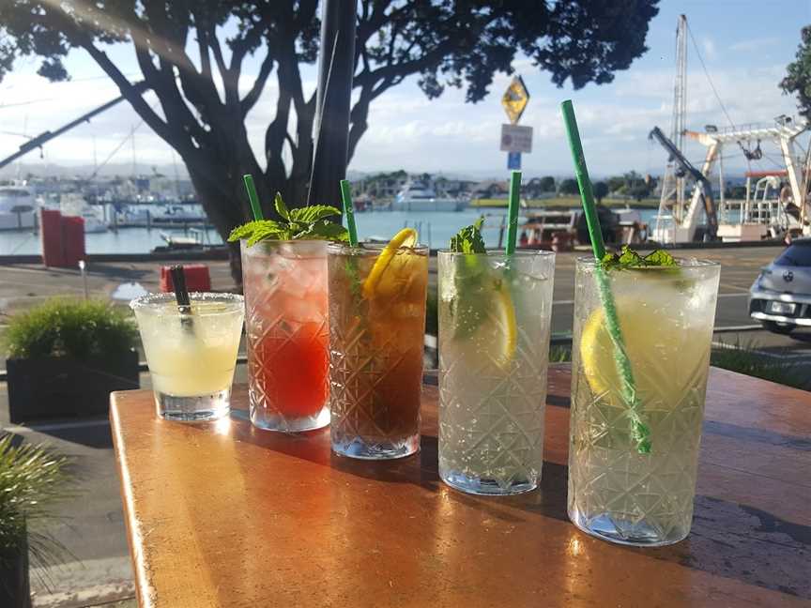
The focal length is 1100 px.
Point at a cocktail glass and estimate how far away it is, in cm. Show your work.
Position in the image: (662, 399)
Opposite edges: (625, 542), (656, 266)
Size in the image = √((656 - 625)² + (542 - 266)²) = 278 px
True size ≈ 14.6 cm
Depth = focal length · true size / size in the image = 1100 · 14.6 / 278 = 57.8 cm
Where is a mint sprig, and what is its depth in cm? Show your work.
Position in the image: (469, 281)
Opposite edges: (466, 339), (474, 221)
Size in the image = √((474 - 466)² + (339 - 221)²) = 118 px
True size ≈ 6.7 cm
Depth = focal length · true size / size in the image = 1100 · 6.7 / 118 = 62.5 cm
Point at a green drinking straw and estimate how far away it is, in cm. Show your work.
Position in the image: (603, 282)
Opposite edges: (566, 99), (642, 451)
Size in the image = √((642 - 566)² + (451 - 99)²) = 360 px
True size ≈ 18.8 cm
Depth = focal length · true size / size in the image = 1100 · 18.8 / 360 = 57.4 cm
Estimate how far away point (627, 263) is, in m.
0.570
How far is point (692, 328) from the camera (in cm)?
57.7
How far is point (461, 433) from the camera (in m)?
0.644
